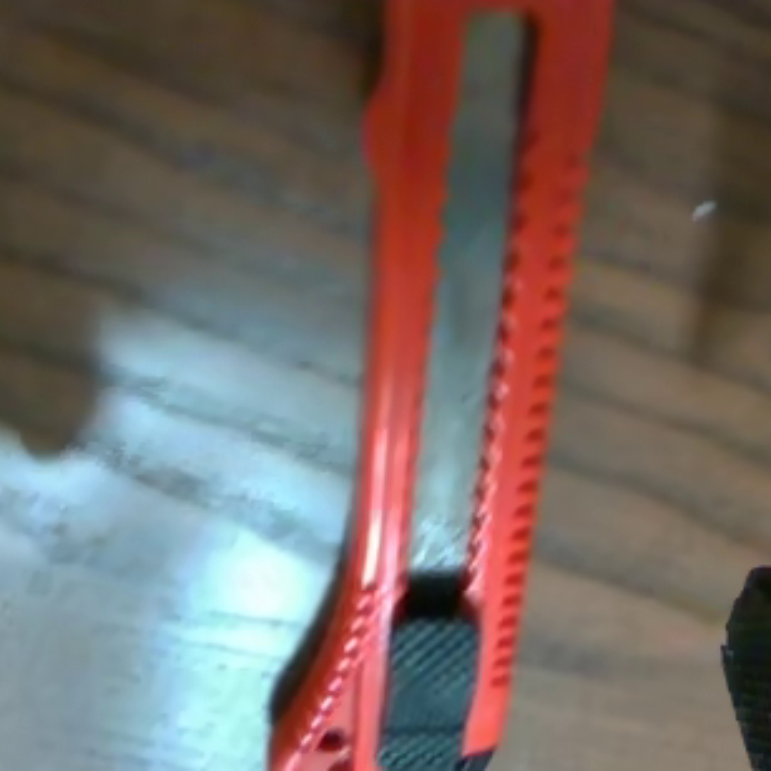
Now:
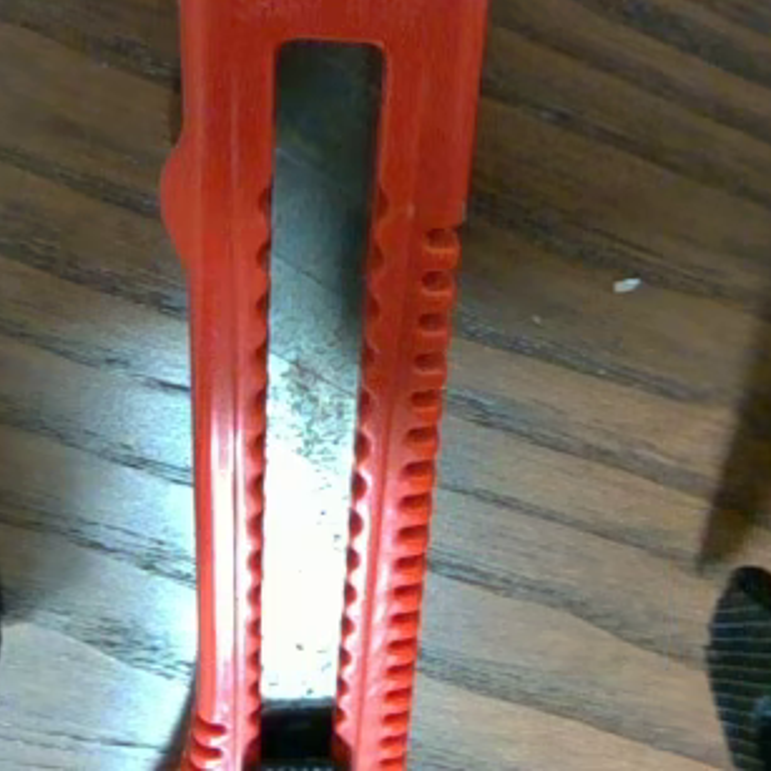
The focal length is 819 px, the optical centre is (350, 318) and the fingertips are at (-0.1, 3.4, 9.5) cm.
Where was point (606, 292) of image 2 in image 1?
[685, 215]
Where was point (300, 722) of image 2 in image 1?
[434, 587]
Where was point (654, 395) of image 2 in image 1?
[722, 304]
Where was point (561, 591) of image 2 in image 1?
[643, 480]
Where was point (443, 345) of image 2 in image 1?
[570, 250]
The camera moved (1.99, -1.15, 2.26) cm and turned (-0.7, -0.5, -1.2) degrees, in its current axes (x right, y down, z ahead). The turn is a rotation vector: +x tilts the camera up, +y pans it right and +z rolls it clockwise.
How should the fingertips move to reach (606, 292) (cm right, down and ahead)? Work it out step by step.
Same point in image 1: (685, 215)
Lens distortion: small
With the camera's turn undone = (685, 215) rotated by (0.7, 0.5, 1.2) degrees = (696, 212)
Disparity in x = 696 - 606 = 90 px
Pixels from centre = 696 - 350 = 346 px
Depth = (focal length * move right - pixels from centre * move ahead) / disparity = (819 * 1.99 - 346 * 2.26) / 90 = (1629.81 - 781.96) / 90 = 847.85 / 90 = 9.4 cm
Right of the camera = (x - centre x) * depth / focal length = (606 - 350) * 9.4 / 819 = 2.9 cm
Down from the camera = (y - centre y) * depth / focal length = (292 - 318) * 9.4 / 819 = -0.3 cm
From the fingertips = (right, down, depth) - fingertips = (2.9, -0.3, 9.4) - (-0.1, 3.4, 9.5) = (3.0, -3.7, -0.1) cm
Would the fingertips close on that exact spot? no
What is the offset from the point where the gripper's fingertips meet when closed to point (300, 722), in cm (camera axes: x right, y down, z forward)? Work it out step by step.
Same point in image 1: (434, 587)
Lens distortion: small
With the camera's turn undone = (434, 587) rotated by (0.7, 0.5, 1.2) degrees = (435, 578)
Disparity in y = 578 - 722 = -144 px
Pixels from centre = 578 - 318 = 260 px
Depth = (focal length * move down - pixels from centre * move ahead) / disparity = (819 * (-1.15) - 260 * 2.26) / (-144) = (-941.85 - 587.6) / (-144) = -1529.45 / (-144) = 10.6 cm
Right of the camera = (x - centre x) * depth / focal length = (300 - 350) * 10.6 / 819 = -0.6 cm
Down from the camera = (y - centre y) * depth / focal length = (722 - 318) * 10.6 / 819 = 5.2 cm
From the fingertips = (right, down, depth) - fingertips = (-0.6, 5.2, 10.6) - (-0.1, 3.4, 9.5) = (-0.5, 1.8, 1.1) cm
Would the fingertips close on that exact spot? no
